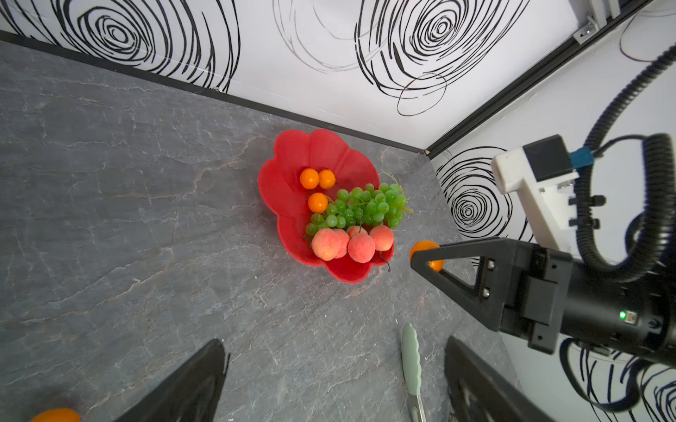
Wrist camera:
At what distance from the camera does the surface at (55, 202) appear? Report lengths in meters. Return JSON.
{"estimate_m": 0.235}
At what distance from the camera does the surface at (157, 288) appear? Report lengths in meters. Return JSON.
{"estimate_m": 0.252}
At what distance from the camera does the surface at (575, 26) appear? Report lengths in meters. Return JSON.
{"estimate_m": 0.489}
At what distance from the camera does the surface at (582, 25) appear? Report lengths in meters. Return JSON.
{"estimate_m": 0.490}
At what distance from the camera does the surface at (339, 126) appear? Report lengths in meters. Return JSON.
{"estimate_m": 0.579}
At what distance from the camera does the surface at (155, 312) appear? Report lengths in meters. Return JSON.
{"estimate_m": 0.244}
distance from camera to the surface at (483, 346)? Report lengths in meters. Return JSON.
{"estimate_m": 0.521}
